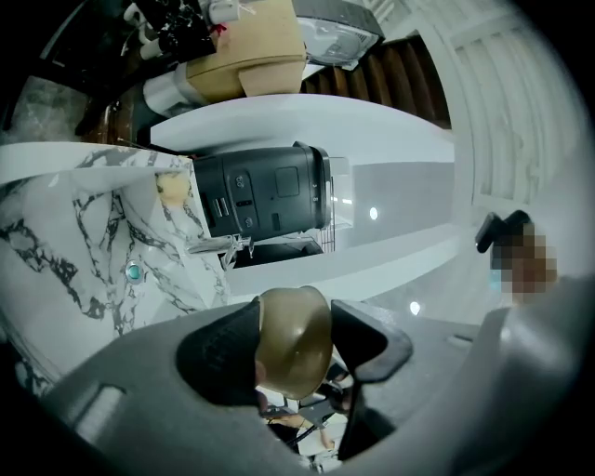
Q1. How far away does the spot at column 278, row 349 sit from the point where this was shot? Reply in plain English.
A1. The estimated depth of the spot at column 278, row 349 from the camera is 9.2 cm.

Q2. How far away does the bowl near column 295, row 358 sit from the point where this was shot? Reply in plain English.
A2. The estimated depth of the bowl near column 295, row 358 from the camera is 9.0 cm.

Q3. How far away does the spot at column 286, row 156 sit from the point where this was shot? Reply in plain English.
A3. The estimated depth of the spot at column 286, row 156 from the camera is 69.8 cm.

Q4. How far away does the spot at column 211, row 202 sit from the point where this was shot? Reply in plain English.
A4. The estimated depth of the spot at column 211, row 202 from the camera is 68.0 cm.

